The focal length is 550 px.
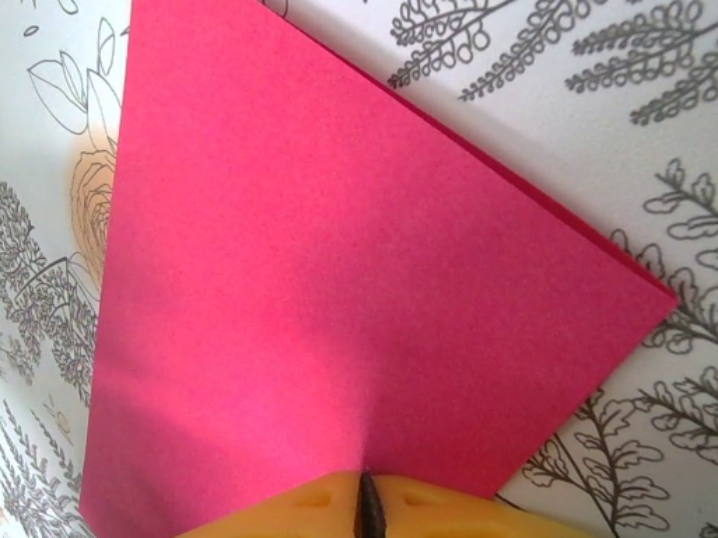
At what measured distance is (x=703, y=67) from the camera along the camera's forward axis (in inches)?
1.92

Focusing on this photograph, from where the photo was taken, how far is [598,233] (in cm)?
5.8

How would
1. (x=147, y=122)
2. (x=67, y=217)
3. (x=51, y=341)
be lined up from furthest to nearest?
(x=51, y=341), (x=67, y=217), (x=147, y=122)

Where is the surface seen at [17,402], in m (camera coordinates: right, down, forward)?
(-0.130, 0.051, 0.206)

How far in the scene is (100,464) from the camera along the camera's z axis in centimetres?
16.8

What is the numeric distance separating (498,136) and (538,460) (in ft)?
0.135

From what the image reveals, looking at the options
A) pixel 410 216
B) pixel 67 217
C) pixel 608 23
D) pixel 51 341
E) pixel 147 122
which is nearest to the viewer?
pixel 608 23

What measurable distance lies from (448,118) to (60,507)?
22.0cm

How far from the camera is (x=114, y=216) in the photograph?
121 millimetres

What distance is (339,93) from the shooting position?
0.075m

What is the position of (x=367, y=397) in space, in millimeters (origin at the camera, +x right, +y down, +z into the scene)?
(1, 20, 87)

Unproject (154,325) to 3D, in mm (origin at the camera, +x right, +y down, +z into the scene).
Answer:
(-46, 13, 124)

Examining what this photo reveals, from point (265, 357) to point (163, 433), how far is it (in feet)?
0.177

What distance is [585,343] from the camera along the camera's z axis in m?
0.062

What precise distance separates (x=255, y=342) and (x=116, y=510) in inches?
4.30

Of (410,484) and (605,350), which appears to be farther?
(410,484)

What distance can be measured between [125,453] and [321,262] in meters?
0.106

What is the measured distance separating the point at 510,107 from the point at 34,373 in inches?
7.28

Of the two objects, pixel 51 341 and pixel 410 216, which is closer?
pixel 410 216

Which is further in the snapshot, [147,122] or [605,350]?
[147,122]

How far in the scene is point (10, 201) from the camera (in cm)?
15.6

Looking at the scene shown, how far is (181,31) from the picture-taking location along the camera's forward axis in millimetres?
91

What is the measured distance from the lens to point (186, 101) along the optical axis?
0.313 feet
